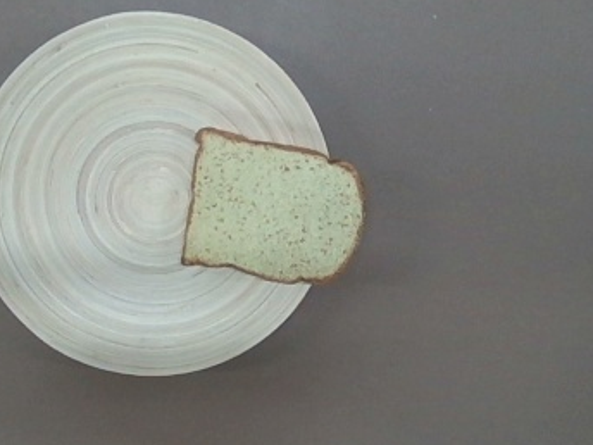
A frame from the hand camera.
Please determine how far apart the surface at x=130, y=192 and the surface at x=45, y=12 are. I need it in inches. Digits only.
6.4
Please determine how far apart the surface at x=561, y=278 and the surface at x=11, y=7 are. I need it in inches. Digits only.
21.1
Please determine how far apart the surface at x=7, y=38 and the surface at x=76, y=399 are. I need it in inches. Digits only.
12.9
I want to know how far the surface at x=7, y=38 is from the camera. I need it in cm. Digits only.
53.7
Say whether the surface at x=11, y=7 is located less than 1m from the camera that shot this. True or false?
True
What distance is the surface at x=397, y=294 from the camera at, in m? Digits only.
0.620
